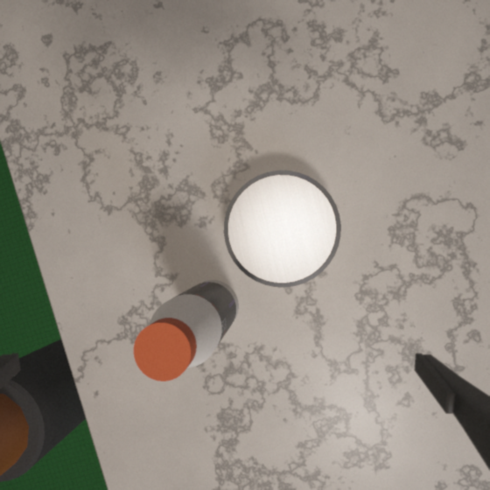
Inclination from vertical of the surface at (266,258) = 90 deg
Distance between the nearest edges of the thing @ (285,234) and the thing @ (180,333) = 0.020 meters
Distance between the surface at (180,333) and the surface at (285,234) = 0.122 meters
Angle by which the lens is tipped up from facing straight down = 7 deg
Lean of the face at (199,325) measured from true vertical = 17 deg
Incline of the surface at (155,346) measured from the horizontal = 0 deg
